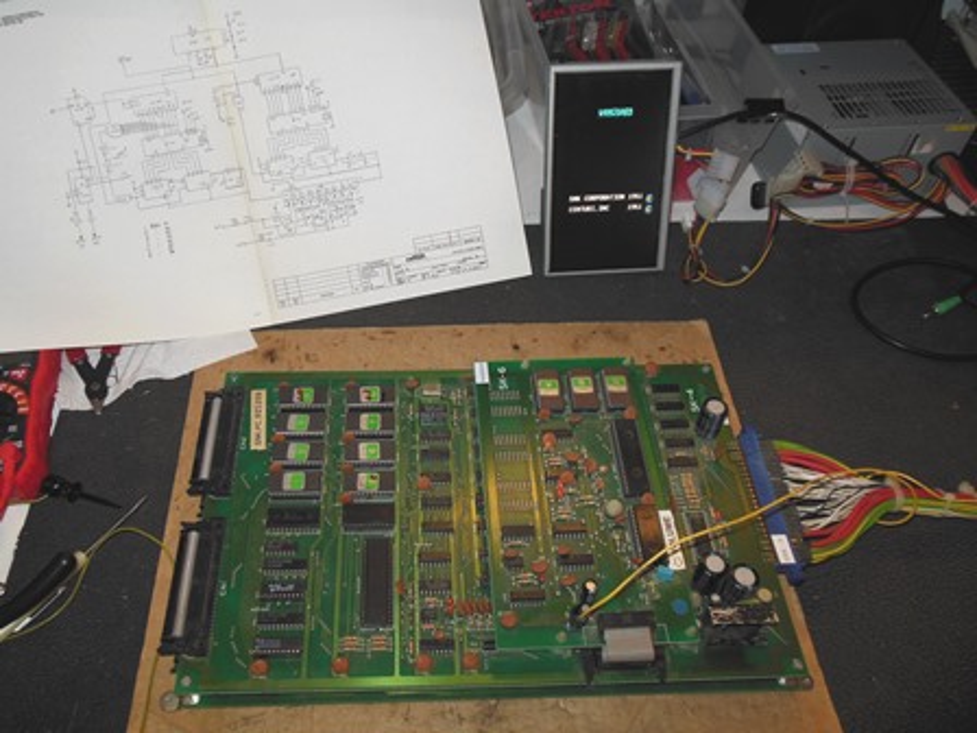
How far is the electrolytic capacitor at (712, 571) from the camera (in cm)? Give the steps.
Endpoints: (719, 553), (699, 594)
Physical span ≈ 2.7 cm
Span in the image = √((719 - 699)² + (594 - 553)²) = 46 px
Focal length ≈ 710 px
Depth = focal length × physical span / span in the image = 710 × 2.7 / 46 = 41.7 cm
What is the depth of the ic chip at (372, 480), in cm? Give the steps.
Endpoints: (343, 480), (395, 480)
Physical span ≈ 3.3 cm
Span in the image = 395 - 343 = 52 px
Depth = focal length × physical span / span in the image = 710 × 3.3 / 52 = 45.1 cm
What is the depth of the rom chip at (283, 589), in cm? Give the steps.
Endpoints: (259, 589), (305, 589)
Physical span ≈ 2.7 cm
Span in the image = 305 - 259 = 46 px
Depth = focal length × physical span / span in the image = 710 × 2.7 / 46 = 41.7 cm
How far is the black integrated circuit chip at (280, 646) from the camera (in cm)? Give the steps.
Endpoints: (253, 647), (302, 647)
Physical span ≈ 2.8 cm
Span in the image = 302 - 253 = 49 px
Depth = focal length × physical span / span in the image = 710 × 2.8 / 49 = 40.6 cm
